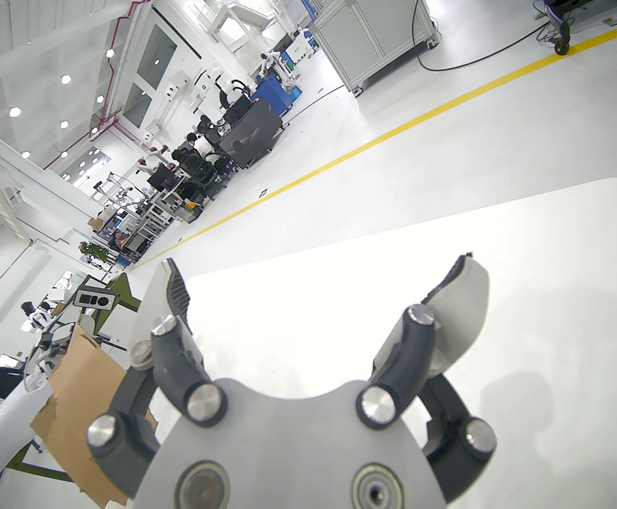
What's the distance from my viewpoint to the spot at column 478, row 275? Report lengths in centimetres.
7.9
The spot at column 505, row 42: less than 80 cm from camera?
no
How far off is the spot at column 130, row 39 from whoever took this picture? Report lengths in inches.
192.5
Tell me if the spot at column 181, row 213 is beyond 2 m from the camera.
yes
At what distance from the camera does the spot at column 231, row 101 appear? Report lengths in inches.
118.9
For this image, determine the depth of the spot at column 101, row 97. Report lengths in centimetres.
577.8
